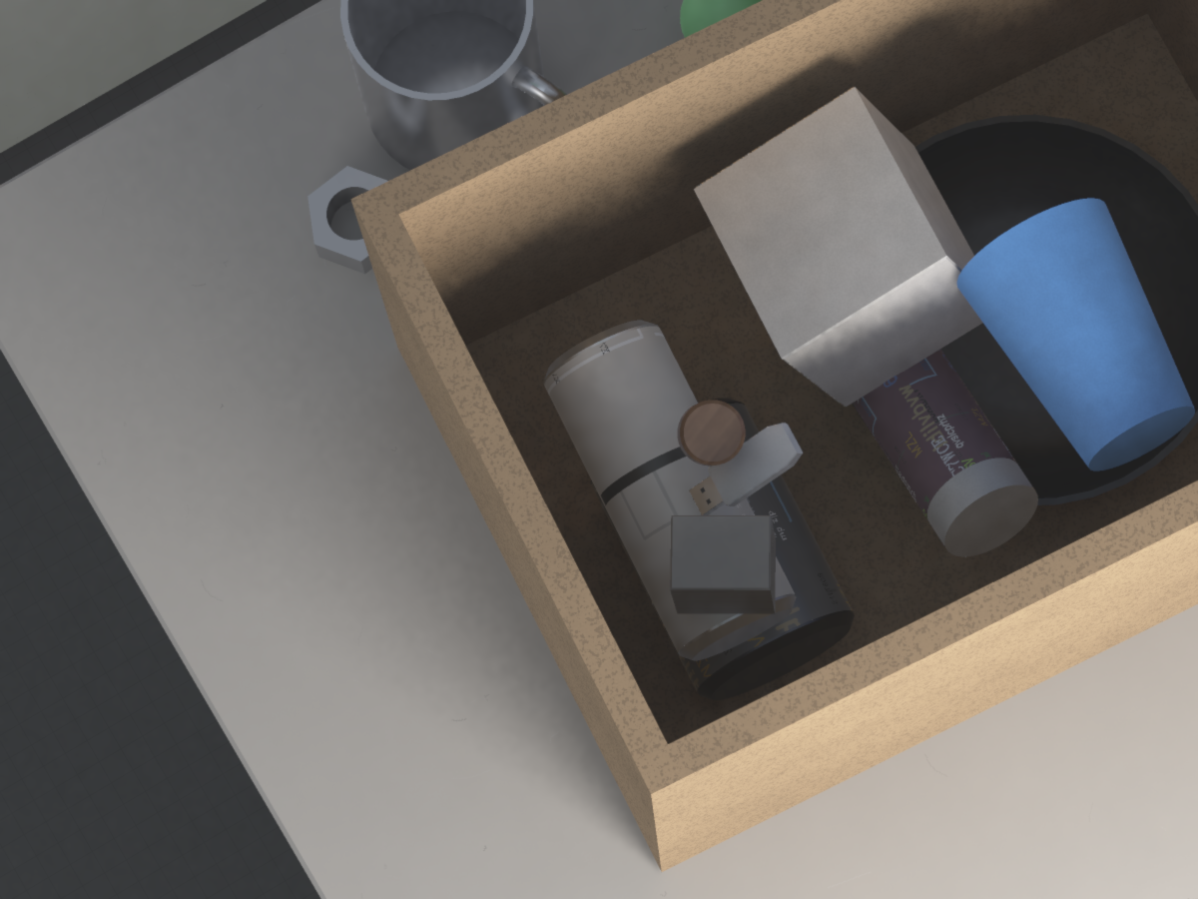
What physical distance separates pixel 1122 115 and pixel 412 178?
0.380 meters

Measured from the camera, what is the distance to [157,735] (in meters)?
2.448

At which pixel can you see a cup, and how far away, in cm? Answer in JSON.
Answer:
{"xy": [1080, 332], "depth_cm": 154.7}

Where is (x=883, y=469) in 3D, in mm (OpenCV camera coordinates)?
(124, 9, 1737)

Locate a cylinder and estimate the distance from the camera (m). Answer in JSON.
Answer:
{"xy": [711, 433], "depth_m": 1.569}

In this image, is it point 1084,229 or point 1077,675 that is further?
point 1077,675

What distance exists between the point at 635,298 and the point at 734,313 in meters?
0.044

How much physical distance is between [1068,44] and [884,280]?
0.793 feet

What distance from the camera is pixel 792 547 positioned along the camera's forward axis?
1663 millimetres

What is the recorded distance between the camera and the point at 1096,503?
1731mm

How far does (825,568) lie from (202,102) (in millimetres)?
361

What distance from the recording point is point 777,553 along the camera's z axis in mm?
1658

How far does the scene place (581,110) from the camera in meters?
1.552

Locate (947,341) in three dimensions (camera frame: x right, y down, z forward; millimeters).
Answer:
(143, -44, 1638)

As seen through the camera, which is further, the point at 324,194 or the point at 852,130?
the point at 324,194

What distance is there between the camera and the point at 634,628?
67.89 inches

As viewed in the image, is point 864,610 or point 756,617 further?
point 864,610

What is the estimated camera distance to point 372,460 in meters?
1.749

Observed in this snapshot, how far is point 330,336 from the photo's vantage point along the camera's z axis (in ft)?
5.784
